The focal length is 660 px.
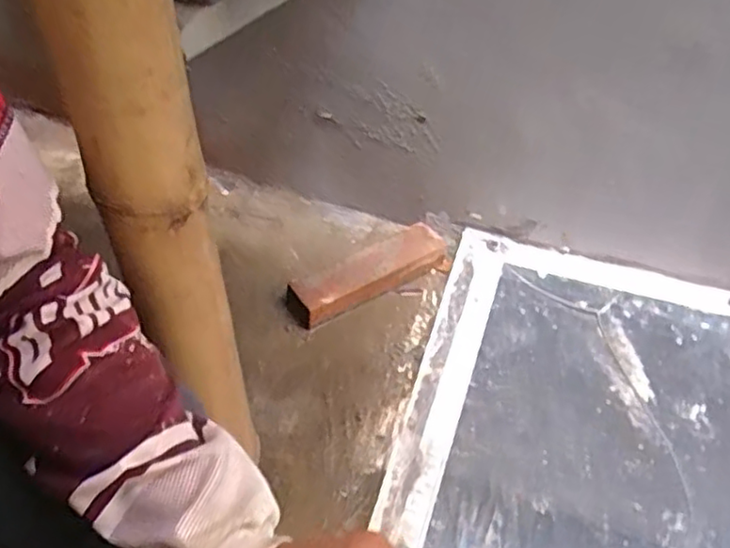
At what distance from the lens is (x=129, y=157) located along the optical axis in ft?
1.29

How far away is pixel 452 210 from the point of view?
3.160 feet

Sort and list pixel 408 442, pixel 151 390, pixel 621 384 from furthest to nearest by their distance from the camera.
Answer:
1. pixel 621 384
2. pixel 408 442
3. pixel 151 390

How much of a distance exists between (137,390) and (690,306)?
0.79m

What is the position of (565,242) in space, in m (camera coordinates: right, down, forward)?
(0.288, -0.045, 0.946)

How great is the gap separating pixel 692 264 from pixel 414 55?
48.3 centimetres

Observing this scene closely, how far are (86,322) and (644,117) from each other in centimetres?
72.5

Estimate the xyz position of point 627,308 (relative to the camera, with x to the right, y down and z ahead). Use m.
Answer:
(0.354, 0.046, 0.890)

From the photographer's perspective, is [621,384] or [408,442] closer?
[408,442]

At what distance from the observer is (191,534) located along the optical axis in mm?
332

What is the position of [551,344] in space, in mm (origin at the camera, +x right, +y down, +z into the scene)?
(238, 89, 841)

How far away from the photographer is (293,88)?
94.2 cm

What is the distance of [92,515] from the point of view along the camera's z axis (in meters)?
0.35

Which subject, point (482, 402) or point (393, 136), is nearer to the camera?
point (482, 402)

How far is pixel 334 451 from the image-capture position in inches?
29.37

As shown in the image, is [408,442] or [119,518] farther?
[408,442]

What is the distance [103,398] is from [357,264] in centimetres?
54.4

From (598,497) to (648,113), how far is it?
1.560ft

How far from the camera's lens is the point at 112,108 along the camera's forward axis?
1.222 ft

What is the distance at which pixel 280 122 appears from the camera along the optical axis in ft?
3.23

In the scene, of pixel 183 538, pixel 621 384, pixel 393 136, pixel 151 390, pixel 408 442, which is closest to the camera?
pixel 183 538

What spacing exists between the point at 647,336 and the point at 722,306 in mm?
138

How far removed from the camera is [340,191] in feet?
3.31
